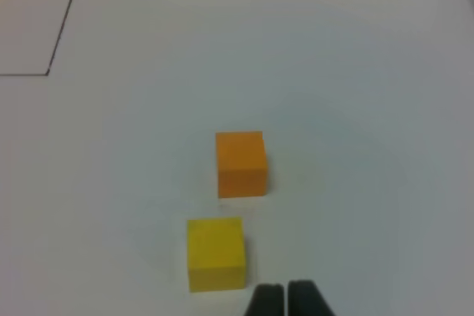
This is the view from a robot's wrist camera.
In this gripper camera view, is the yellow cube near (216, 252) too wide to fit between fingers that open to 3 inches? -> no
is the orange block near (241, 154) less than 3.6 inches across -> yes
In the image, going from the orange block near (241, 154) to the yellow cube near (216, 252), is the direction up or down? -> down
